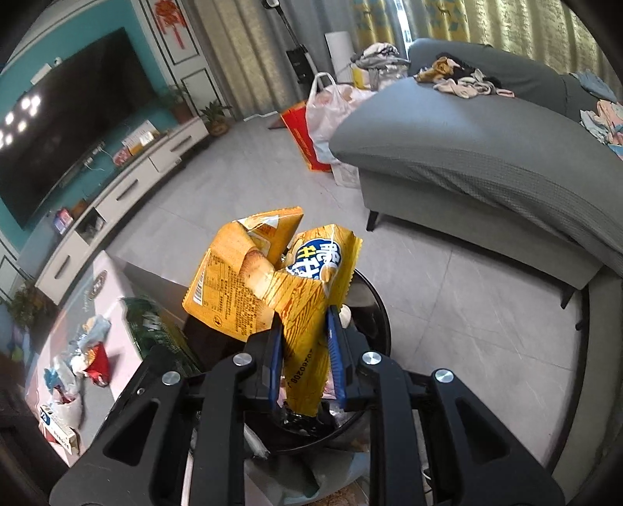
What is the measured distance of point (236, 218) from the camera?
1.089 metres

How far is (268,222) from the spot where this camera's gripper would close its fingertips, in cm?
6.0

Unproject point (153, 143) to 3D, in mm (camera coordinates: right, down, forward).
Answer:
(-1284, -906, 1535)

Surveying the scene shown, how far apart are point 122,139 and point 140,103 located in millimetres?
359

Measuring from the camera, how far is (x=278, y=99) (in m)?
1.940

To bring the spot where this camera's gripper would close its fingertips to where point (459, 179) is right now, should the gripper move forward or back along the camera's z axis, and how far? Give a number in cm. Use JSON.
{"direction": "forward", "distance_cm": 26.6}

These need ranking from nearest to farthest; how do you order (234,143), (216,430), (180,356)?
1. (216,430)
2. (180,356)
3. (234,143)

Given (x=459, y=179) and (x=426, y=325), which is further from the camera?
(x=426, y=325)

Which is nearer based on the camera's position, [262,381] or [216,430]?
[216,430]

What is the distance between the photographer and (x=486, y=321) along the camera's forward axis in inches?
19.88

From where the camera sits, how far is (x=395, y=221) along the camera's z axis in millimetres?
814

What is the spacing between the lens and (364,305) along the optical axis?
0.243 m

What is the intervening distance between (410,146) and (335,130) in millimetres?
232

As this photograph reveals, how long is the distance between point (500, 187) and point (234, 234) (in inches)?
18.55

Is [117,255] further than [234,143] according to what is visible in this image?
No

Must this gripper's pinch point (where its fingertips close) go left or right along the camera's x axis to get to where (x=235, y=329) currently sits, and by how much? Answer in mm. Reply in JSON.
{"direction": "left", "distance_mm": 48}

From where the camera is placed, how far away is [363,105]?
1.981 feet

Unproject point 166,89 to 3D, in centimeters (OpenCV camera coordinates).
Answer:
(-132.9, -152.5, 154.5)

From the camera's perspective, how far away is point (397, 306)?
24.50 inches

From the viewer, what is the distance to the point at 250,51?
1.577m

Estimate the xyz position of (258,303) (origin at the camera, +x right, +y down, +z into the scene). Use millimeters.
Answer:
(-28, 29, 131)

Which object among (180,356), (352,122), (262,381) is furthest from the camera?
(352,122)

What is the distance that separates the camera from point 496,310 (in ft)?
1.676

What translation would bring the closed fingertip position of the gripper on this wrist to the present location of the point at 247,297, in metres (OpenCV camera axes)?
(-0.037, -0.011, 0.006)

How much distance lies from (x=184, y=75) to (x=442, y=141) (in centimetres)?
246.7

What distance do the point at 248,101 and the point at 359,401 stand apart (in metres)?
2.706

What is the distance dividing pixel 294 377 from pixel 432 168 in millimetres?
473
